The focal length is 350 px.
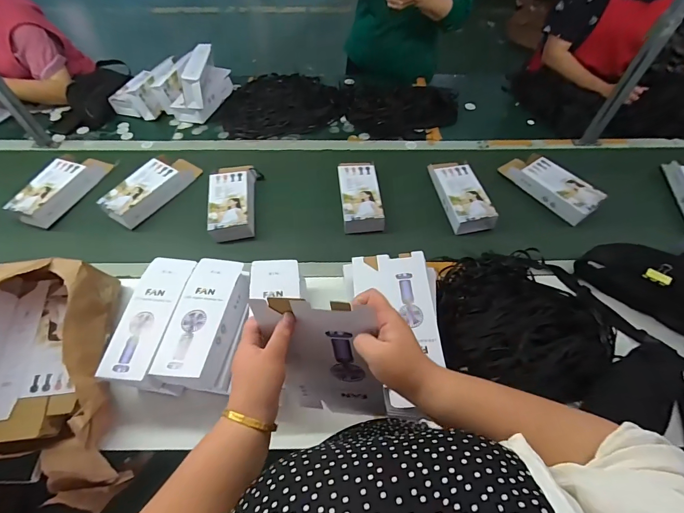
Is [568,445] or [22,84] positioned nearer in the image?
[568,445]

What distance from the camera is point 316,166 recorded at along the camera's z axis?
1.015m

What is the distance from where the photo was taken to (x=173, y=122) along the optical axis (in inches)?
42.07

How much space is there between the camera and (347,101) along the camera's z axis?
3.555 ft

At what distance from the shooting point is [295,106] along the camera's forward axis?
3.600ft

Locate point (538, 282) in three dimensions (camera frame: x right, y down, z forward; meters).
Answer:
(0.434, 0.057, 0.776)

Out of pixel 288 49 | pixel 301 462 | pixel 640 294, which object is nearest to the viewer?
pixel 301 462

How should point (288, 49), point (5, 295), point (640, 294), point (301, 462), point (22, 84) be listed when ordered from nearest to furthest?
point (301, 462)
point (5, 295)
point (640, 294)
point (22, 84)
point (288, 49)

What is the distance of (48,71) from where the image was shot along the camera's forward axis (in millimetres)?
1043

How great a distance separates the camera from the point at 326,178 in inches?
38.99

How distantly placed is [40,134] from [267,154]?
627mm

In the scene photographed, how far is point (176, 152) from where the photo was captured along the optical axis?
1.002 meters

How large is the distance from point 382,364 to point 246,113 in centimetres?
97.0

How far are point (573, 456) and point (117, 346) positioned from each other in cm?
68.2

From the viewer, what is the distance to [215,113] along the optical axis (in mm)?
1071

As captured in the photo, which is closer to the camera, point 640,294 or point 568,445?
point 568,445

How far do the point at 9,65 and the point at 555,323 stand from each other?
5.168 ft

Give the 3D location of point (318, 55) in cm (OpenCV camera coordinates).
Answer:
(-16.8, -142.0, 245.6)

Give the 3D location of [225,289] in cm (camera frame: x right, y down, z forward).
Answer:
(-22.7, 6.4, 68.6)

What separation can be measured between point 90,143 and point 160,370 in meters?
0.794

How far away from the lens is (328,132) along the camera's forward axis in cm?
105.3

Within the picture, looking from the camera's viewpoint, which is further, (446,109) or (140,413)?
(446,109)

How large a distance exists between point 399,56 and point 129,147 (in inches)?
34.32
